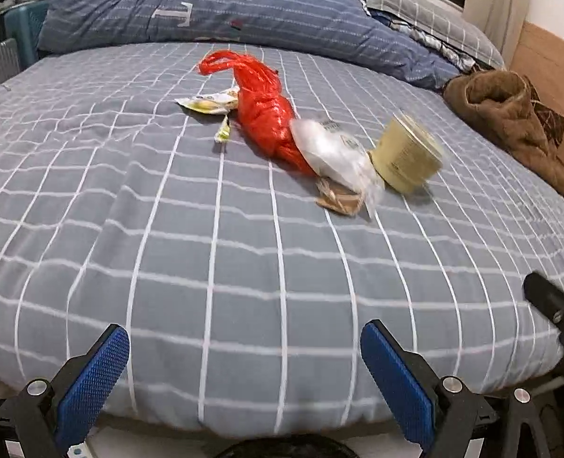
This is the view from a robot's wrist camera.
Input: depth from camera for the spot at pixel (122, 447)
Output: Roughly 425 mm from the viewpoint.
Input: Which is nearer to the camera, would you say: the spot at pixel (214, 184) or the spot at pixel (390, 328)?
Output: The spot at pixel (390, 328) is closer.
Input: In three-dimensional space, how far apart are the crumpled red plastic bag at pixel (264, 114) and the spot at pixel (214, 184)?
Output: 99 mm
